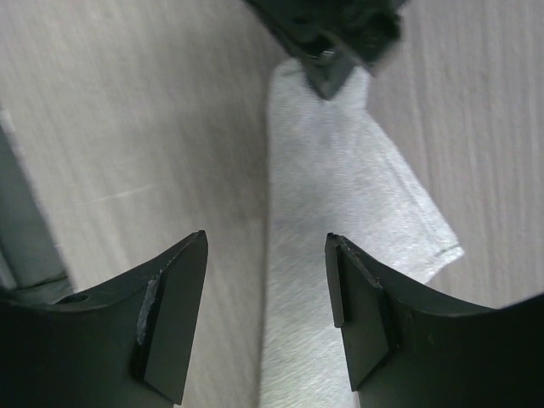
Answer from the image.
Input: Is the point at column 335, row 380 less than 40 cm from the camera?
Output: yes
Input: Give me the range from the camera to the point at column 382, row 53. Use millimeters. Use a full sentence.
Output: The camera sees the point at column 382, row 53 at a depth of 84 mm.
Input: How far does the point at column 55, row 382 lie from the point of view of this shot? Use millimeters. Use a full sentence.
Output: The distance from the camera to the point at column 55, row 382 is 54 mm.
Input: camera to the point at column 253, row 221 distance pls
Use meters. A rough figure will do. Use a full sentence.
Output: Seen from the camera, the point at column 253, row 221 lies at a depth of 0.20 m.
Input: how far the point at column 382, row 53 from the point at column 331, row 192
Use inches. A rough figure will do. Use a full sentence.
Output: The Euclidean distance from the point at column 382, row 53 to the point at column 331, row 192 measures 5 in.
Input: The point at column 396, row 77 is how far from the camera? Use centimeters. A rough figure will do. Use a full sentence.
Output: The range from the camera to the point at column 396, row 77 is 20 cm.
